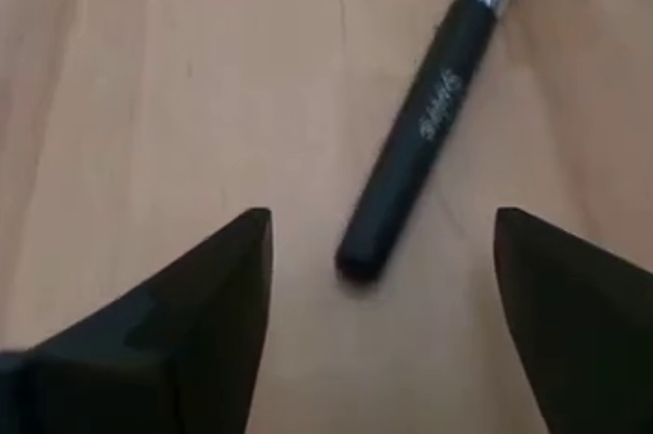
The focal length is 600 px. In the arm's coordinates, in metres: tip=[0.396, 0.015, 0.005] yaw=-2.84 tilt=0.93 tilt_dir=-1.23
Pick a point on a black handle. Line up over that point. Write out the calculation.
Black handle: pixel (428, 113)
Spot straight below the gripper: (386, 255)
Offset right in the image ~ 0.010 m
Offset up in the image ~ 0.031 m
Image right, in the arm's axes = (cos(yaw), sin(yaw)) = (cos(-2.84), sin(-2.84)) = (-0.955, -0.297)
Image up, in the arm's axes = (-sin(yaw), cos(yaw)) = (0.297, -0.955)
Move = offset right * image right + offset up * image up = 0.010 * (-0.955, -0.297) + 0.031 * (0.297, -0.955) = (0.000, -0.033) m
New position = tip + move = (0.396, 0.015) + (0.000, -0.033) = (0.396, -0.018) m
Length of the move = sqrt(0.000**2 + (-0.033)**2) = 0.033 m
Lined up already (within 0.02 m)? 0.033 >= 0.02, so no
